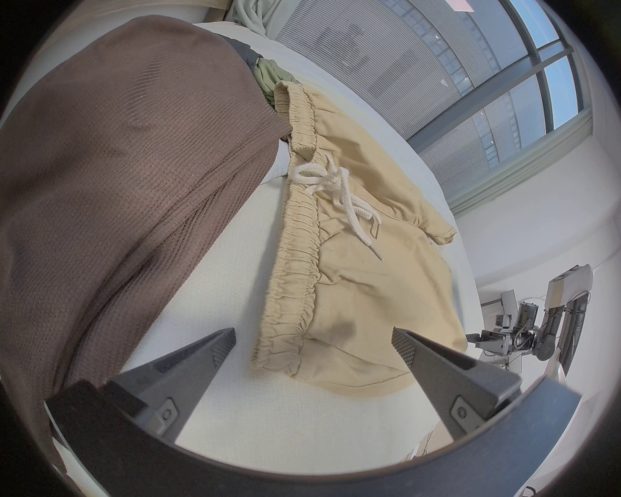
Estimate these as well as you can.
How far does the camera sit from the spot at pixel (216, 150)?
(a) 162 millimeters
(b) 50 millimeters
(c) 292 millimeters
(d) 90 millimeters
d

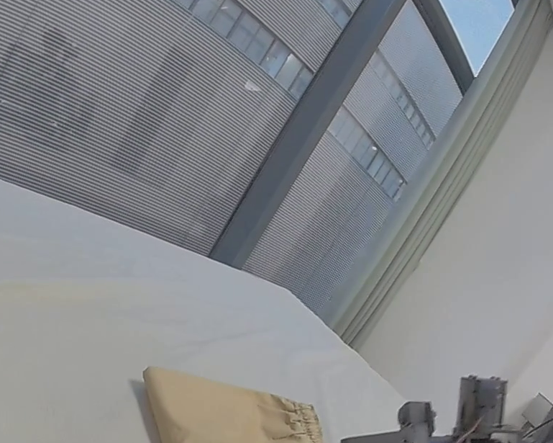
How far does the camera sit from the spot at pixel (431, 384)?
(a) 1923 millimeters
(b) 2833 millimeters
a

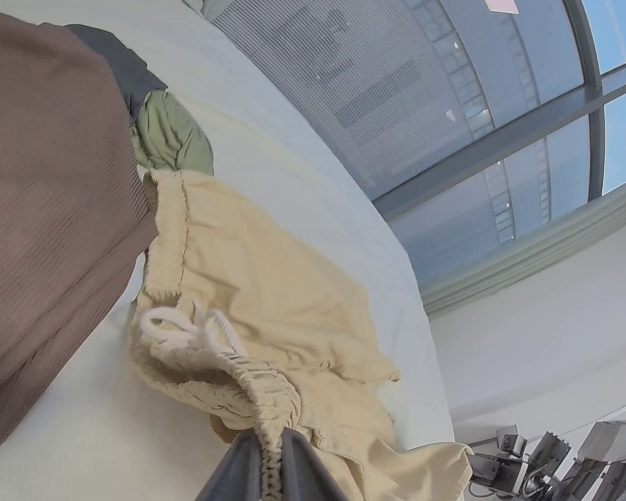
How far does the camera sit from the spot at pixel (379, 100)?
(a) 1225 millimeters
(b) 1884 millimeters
a

